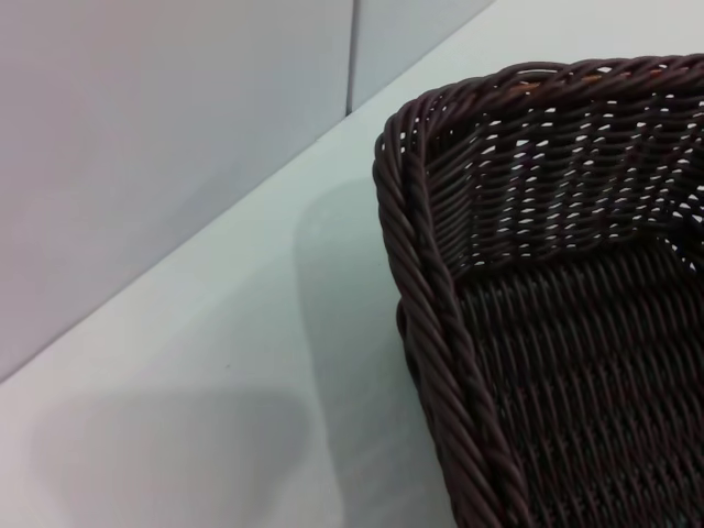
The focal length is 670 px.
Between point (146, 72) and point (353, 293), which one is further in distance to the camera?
point (353, 293)

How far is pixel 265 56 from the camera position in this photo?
11.09 inches

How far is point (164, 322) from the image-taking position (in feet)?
1.05

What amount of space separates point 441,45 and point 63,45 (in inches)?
10.08

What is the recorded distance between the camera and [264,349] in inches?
12.53

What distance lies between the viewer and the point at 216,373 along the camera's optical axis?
0.31 meters

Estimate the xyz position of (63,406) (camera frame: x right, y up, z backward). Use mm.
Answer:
(-125, -62, -299)

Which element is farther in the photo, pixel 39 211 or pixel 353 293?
pixel 353 293

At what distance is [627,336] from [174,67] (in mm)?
243

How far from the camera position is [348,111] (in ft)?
1.22

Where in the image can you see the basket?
(527, 253)

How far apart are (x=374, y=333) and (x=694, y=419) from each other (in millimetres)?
154

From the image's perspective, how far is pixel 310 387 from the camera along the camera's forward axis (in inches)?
12.24

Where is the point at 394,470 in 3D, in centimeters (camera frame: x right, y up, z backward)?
(2.2, -8.9, -29.5)

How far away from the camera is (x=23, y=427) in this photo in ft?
0.96

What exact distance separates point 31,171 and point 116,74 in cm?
4.3

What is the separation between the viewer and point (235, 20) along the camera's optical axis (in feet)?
0.83
